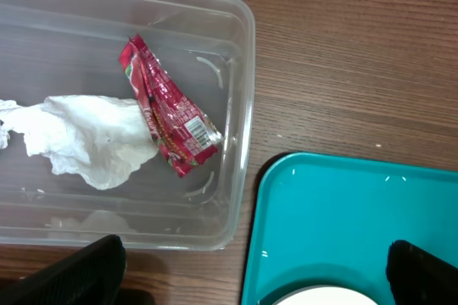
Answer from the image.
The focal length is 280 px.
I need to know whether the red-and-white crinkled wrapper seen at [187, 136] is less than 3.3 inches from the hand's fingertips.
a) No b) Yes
a) No
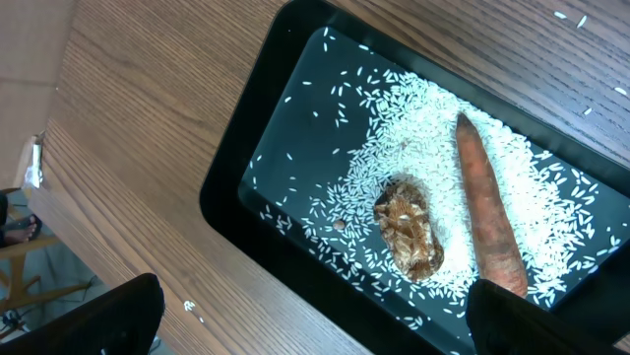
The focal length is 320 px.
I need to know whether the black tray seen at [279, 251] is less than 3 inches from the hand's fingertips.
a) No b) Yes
a) No
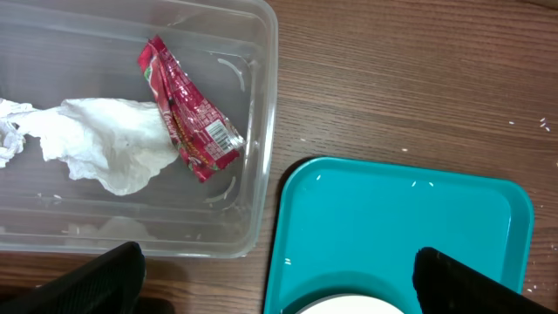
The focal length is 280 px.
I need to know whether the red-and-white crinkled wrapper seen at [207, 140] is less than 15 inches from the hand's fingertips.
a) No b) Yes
b) Yes
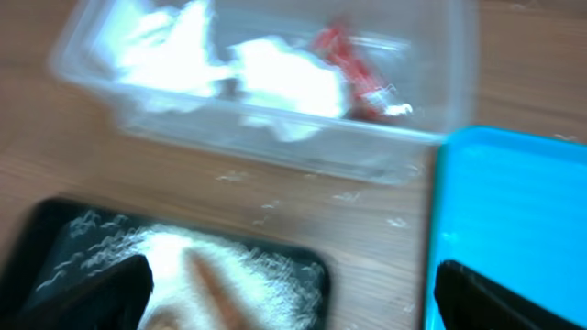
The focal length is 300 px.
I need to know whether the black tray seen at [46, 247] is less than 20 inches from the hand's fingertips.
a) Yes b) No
a) Yes
